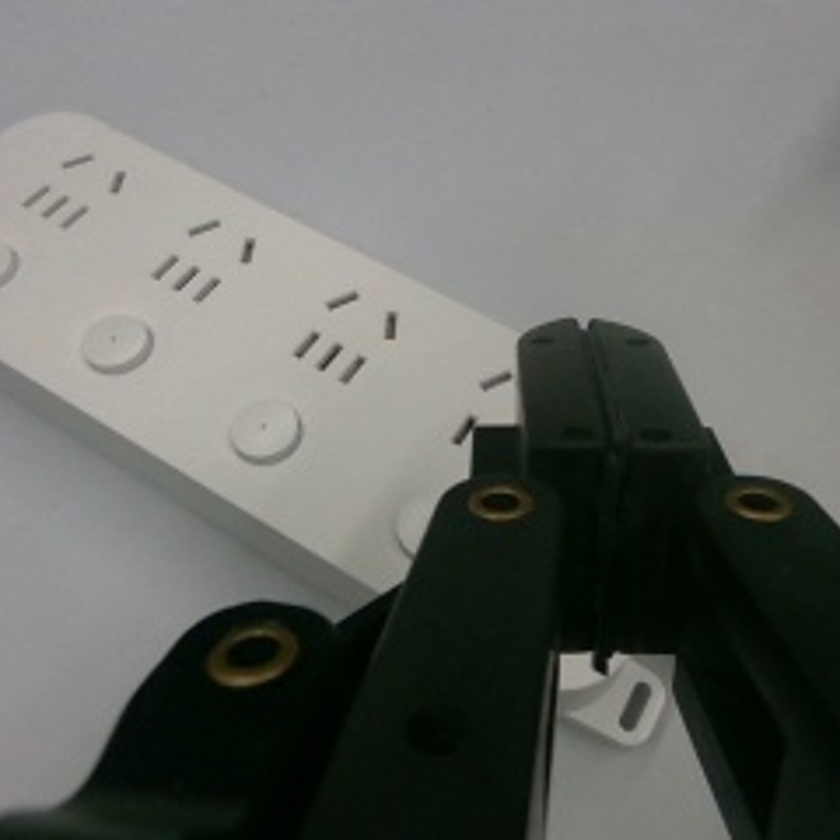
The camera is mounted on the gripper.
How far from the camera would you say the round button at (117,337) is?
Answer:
It's 17 centimeters away.
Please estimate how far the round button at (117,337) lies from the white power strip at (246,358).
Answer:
The distance is about 3 centimeters.
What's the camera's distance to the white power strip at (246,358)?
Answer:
The depth is 17 centimeters.
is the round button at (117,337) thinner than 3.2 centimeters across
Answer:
Yes.
